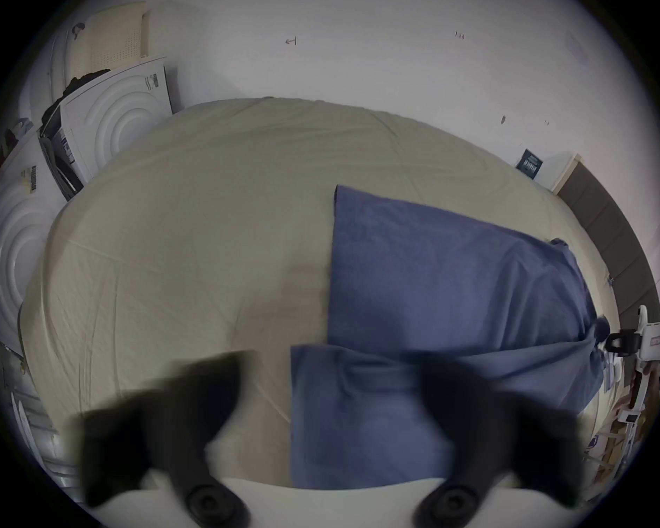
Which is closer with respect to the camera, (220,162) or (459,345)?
(459,345)

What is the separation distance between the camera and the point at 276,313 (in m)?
0.15

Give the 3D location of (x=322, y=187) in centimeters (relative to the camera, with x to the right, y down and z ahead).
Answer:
(-0.9, -9.5, 23.6)

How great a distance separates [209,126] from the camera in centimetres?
36.6

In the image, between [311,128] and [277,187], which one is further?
[311,128]

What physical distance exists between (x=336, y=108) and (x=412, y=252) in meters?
0.58

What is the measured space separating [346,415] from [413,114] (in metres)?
0.98

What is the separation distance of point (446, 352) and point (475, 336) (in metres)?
0.04

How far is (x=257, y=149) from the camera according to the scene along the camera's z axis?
0.935ft

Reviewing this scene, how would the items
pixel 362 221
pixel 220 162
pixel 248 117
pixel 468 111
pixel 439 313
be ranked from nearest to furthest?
pixel 439 313 → pixel 362 221 → pixel 220 162 → pixel 248 117 → pixel 468 111

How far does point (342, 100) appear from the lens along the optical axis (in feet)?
2.14

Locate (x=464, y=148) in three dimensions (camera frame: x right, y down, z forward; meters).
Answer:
(0.434, -0.373, 0.474)

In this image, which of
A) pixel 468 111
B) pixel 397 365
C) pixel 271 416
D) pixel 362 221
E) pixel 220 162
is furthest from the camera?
pixel 468 111

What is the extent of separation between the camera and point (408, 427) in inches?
3.79

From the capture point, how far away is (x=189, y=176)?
0.24 metres

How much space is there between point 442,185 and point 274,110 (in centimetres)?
49.9

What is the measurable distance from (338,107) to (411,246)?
0.61 meters

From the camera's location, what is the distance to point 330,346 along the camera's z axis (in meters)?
0.14

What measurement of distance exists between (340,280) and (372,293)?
2.9 centimetres

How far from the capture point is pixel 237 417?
4.03 inches

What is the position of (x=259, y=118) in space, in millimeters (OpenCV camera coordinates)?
(-179, -369, 396)

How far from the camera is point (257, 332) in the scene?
13.9cm

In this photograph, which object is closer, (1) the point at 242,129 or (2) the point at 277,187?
(2) the point at 277,187
